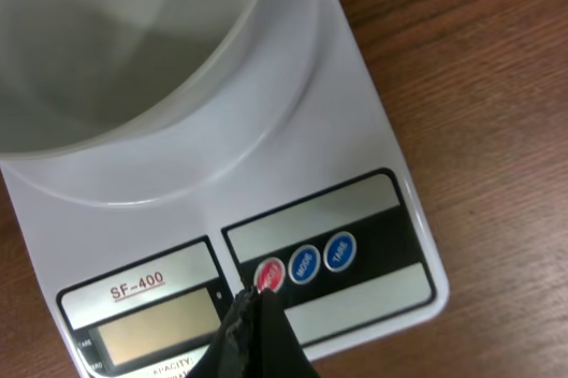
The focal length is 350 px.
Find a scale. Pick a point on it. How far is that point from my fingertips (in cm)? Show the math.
Where the fingertips would meet: at (259, 308), depth ≈ 9.5 cm
Scale: at (259, 197), depth ≈ 13.3 cm
Ahead = object depth − fingertip depth = 13.3 − 9.5 = 3.8 cm
Right of the fingertips ≈ -0.1 cm
Down from the fingertips ≈ -2.9 cm
Straight-line distance = √(ahead² + right² + down²) = √(3.8² + (-0.1)² + (-2.9)²) = 4.8 cm
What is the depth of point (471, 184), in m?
0.146
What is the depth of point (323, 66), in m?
0.132
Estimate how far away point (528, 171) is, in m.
0.144
